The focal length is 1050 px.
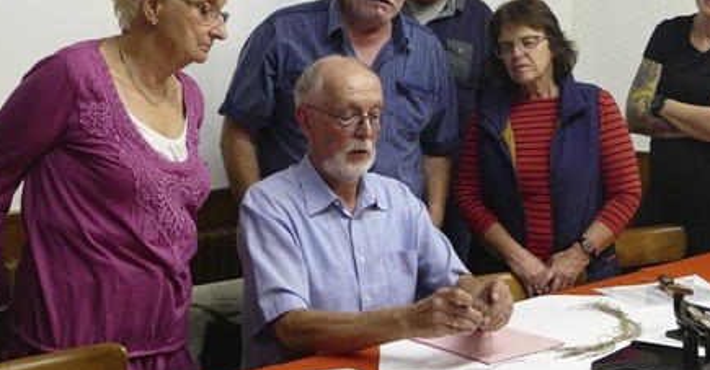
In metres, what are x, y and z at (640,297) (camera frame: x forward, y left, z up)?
(2.44, -0.67, -0.26)

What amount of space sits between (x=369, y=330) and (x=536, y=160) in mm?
1142

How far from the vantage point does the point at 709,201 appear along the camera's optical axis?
337 cm

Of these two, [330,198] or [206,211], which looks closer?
[330,198]

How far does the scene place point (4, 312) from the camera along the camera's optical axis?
2.31 m

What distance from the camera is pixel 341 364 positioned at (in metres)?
1.92

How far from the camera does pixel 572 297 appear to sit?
2.45 m

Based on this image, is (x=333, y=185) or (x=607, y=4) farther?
(x=607, y=4)

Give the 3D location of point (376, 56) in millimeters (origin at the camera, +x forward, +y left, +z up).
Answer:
(2959, -60, 363)

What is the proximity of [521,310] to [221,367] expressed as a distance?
117 centimetres

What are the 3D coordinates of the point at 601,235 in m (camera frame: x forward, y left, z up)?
(2.93, -0.69, -0.14)

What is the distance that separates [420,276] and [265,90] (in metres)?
0.75

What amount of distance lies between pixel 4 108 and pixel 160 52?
0.33 metres

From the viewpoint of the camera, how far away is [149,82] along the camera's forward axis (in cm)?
225

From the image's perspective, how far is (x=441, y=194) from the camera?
3.16 metres

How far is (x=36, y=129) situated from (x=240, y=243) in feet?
1.57

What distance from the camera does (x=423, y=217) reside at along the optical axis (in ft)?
8.01

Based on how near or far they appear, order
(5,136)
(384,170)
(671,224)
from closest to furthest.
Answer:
(5,136) → (384,170) → (671,224)

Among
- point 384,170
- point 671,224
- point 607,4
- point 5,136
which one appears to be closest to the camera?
point 5,136

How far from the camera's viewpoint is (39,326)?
215cm

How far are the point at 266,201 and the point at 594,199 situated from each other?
115cm

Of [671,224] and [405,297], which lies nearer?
[405,297]

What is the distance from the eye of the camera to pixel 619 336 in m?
2.10
